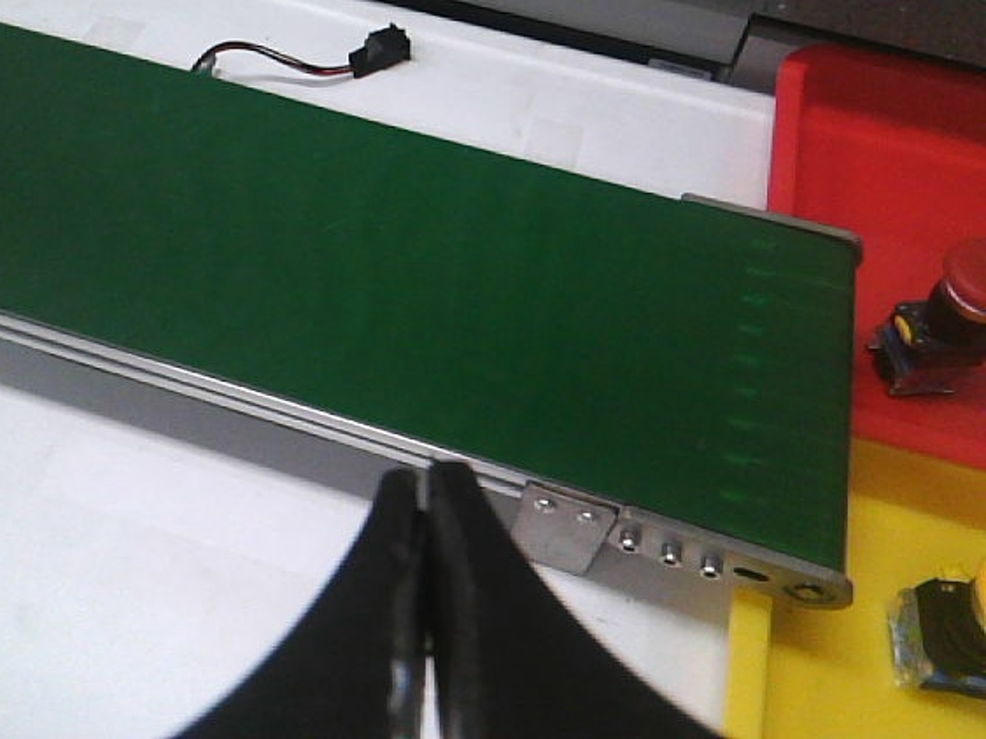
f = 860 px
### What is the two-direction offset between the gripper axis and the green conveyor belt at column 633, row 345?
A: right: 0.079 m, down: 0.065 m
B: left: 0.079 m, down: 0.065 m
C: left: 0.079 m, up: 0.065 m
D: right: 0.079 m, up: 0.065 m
A

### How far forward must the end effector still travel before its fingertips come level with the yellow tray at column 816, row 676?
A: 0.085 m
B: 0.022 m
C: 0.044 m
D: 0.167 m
D

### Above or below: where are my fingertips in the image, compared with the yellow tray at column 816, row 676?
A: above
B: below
A

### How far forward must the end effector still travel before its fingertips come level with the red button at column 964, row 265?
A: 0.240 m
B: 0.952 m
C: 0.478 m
A

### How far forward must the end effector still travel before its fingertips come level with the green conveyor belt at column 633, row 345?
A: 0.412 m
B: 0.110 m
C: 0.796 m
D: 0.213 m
D

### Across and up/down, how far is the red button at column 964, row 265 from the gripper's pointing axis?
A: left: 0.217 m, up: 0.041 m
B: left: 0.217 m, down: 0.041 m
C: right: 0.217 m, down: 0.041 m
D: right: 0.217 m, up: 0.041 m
C

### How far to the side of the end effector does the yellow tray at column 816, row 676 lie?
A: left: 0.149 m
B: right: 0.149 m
B

